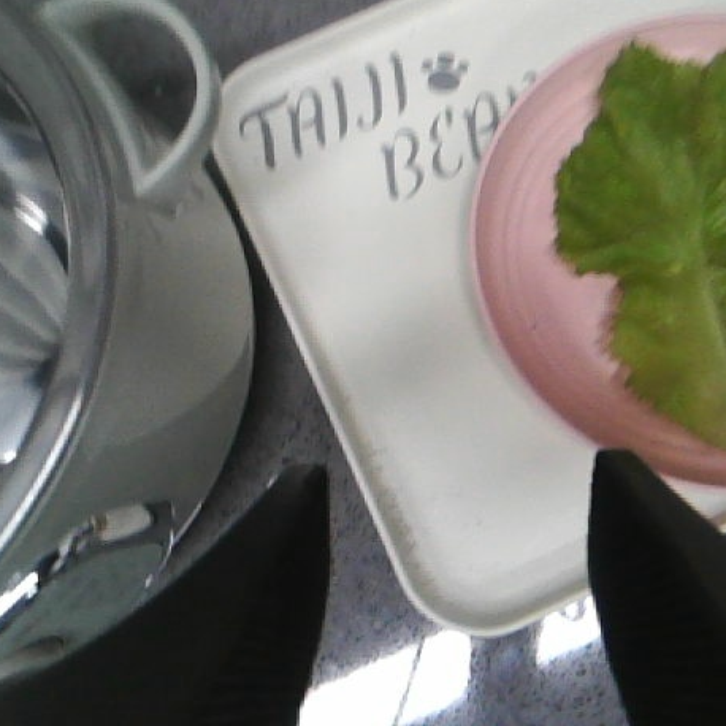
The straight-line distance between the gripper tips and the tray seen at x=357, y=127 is 26.0 cm.
